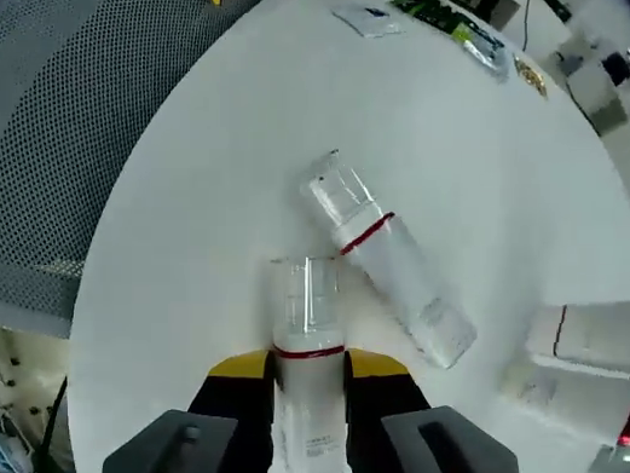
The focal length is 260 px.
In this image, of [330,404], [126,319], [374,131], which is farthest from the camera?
[374,131]

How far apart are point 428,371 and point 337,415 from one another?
67mm

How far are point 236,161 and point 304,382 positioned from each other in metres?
0.119

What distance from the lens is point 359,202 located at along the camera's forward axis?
0.116 metres

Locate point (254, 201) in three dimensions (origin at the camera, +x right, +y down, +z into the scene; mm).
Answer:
(-32, -19, 134)

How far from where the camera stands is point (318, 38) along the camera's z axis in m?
0.164

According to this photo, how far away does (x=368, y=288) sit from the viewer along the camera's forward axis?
0.133 metres

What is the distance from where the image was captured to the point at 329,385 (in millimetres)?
95

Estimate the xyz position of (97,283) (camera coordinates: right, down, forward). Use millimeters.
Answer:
(-136, 29, 115)

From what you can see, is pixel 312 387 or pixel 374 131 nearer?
pixel 312 387

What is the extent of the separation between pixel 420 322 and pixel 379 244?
1.61 inches

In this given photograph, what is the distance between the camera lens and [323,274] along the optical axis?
0.106 m

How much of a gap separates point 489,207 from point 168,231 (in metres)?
0.208

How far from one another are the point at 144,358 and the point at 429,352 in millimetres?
154

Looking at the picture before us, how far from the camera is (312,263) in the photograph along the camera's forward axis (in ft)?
0.350

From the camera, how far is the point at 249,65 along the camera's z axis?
15.1 centimetres

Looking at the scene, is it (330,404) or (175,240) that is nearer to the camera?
(330,404)

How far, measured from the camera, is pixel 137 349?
112 millimetres

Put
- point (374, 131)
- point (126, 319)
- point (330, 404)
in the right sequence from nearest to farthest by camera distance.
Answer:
1. point (330, 404)
2. point (126, 319)
3. point (374, 131)

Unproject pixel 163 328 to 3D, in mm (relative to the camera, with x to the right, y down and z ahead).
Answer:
(-83, 50, 116)

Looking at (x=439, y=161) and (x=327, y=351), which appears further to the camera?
(x=439, y=161)

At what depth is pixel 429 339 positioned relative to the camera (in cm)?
10.4

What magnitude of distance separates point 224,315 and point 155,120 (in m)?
0.137
